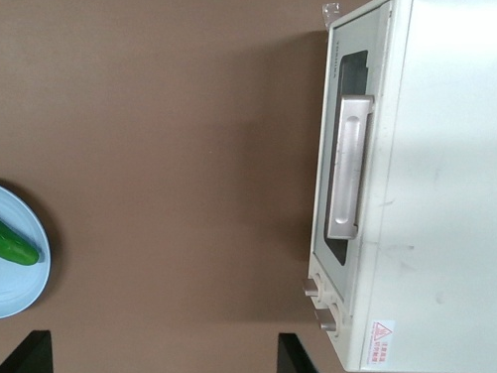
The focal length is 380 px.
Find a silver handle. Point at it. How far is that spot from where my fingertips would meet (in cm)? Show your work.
Where the fingertips would meet: pixel (171, 333), depth ≈ 15.5 cm
Silver handle: pixel (355, 109), depth ≈ 33.3 cm
Ahead = object depth − fingertip depth = 33.3 − 15.5 = 17.8 cm
Right of the fingertips ≈ 14.9 cm
Down from the fingertips ≈ -13.4 cm
Distance = √(ahead² + right² + down²) = √(17.8² + 14.9² + (-13.4)²) = 26.8 cm
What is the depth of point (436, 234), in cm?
34.4
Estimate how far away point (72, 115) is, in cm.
52.6
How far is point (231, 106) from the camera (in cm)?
51.9
